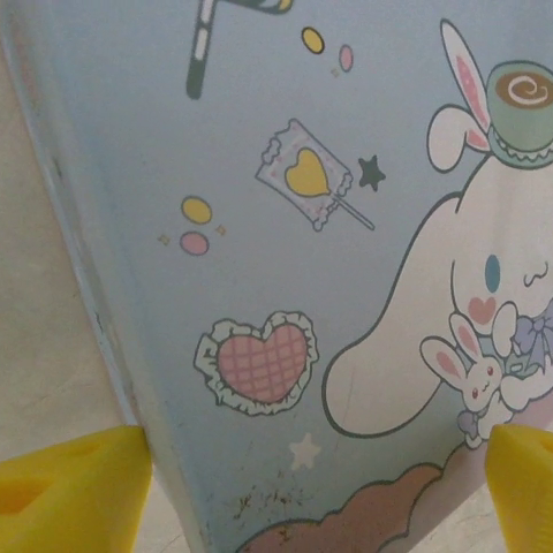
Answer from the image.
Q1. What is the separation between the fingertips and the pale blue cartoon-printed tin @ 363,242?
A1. 4.6 cm

